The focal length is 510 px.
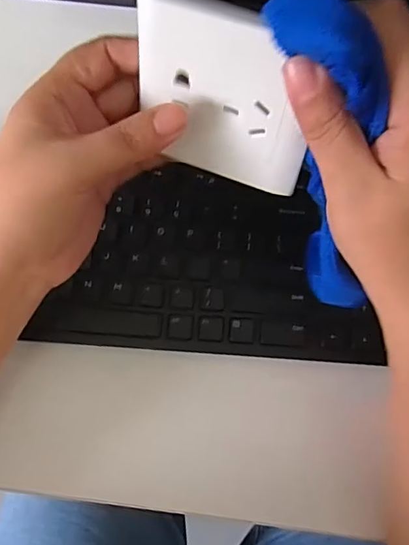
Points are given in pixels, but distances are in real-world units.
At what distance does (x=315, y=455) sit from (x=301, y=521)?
1.54 inches

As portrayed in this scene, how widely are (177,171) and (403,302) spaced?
7.03 inches

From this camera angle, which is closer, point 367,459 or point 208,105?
point 208,105

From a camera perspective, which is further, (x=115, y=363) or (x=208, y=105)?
(x=115, y=363)

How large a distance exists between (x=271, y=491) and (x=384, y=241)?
19.6cm

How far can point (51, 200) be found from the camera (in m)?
0.220

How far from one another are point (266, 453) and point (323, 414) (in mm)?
44

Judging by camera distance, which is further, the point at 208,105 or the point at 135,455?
the point at 135,455

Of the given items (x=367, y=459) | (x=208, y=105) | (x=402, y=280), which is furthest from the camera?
(x=367, y=459)

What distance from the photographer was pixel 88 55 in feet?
0.782

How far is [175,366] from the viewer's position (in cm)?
34.0

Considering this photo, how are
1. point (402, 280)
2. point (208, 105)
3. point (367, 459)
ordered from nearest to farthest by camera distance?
point (402, 280), point (208, 105), point (367, 459)

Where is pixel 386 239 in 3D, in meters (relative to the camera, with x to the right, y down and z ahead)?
(0.071, -0.013, 0.204)

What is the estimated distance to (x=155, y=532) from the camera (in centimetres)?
50.6

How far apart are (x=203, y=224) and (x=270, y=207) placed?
4.6cm

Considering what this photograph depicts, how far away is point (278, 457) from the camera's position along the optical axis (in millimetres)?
332

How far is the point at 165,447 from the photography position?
1.088 ft

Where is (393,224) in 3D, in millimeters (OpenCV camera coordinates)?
(72, -18, 198)

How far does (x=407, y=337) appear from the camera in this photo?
0.227 metres

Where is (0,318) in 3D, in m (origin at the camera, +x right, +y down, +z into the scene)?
(-0.100, 0.023, 0.248)

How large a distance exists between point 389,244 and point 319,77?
0.070 meters

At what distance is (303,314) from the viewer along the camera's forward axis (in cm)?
32.2

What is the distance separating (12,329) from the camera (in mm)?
267
